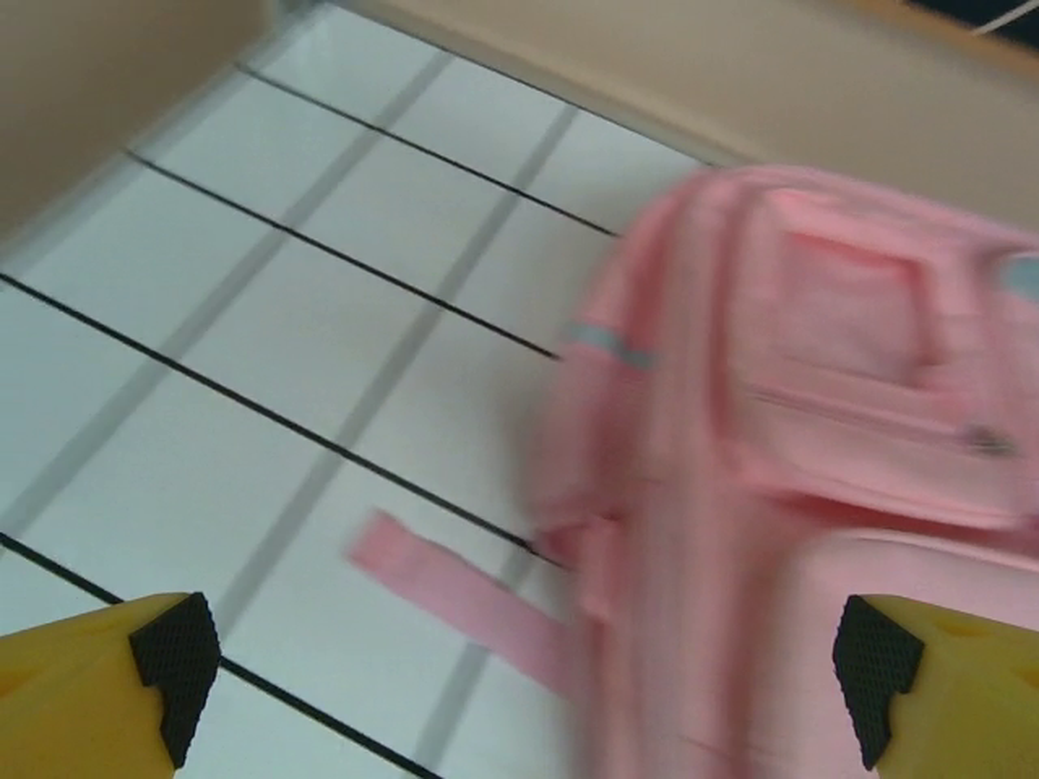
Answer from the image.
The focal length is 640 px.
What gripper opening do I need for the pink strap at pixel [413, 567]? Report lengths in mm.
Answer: About 26 millimeters.
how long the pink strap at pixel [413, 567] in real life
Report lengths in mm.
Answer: About 103 millimeters.
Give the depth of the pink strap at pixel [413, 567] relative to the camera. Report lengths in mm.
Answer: About 284 millimeters.
